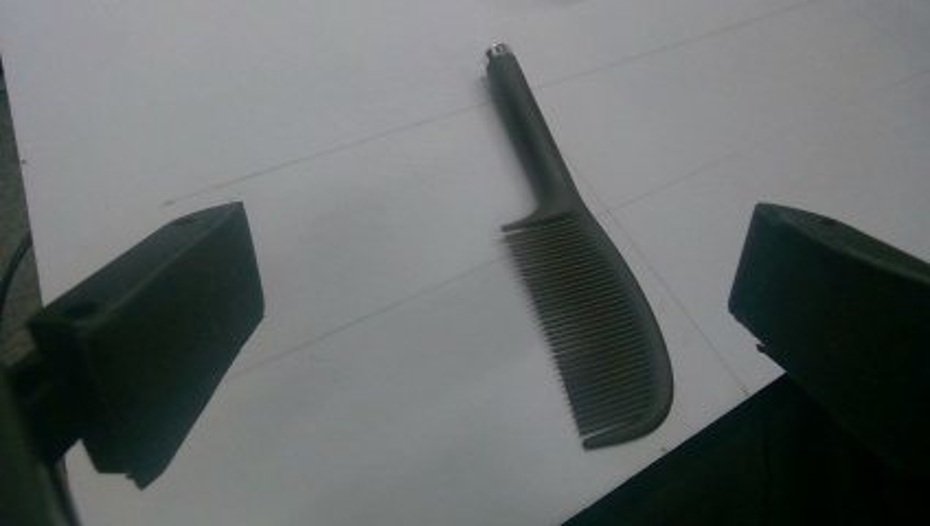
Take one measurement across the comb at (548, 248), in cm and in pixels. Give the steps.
Actual span ≈ 4.8 cm
Edge pixels: (514, 262), (602, 228)
Apparent span = sqrt((602 - 514)^2 + (262 - 228)^2) = 94 px
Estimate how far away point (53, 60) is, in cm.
25.4
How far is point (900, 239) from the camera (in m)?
0.26
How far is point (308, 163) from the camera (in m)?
0.24
